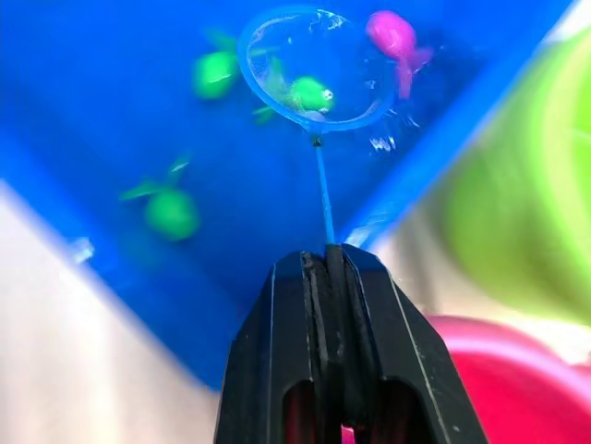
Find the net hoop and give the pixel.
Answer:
[314, 69]

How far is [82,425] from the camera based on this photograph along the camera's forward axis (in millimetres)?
150

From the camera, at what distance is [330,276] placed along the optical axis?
0.076m

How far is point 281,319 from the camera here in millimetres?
64

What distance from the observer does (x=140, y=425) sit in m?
0.148

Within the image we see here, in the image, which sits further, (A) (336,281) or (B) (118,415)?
(B) (118,415)

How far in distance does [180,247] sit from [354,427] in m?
0.113

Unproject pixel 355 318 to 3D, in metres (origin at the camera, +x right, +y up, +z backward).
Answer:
(0.011, -0.018, -0.065)

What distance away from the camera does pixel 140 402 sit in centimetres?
15.0

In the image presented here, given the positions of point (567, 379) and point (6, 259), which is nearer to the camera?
point (567, 379)

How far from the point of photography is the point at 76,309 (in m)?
0.157

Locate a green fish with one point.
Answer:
(310, 93)

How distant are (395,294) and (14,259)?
17.3cm

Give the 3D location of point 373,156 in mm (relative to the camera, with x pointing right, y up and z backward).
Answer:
(38, 30, -175)

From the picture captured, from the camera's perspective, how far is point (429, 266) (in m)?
0.183

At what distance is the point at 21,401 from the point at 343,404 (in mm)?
162

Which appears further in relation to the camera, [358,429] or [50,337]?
[50,337]

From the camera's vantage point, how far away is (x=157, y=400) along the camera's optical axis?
150 mm

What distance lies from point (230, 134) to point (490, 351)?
134mm
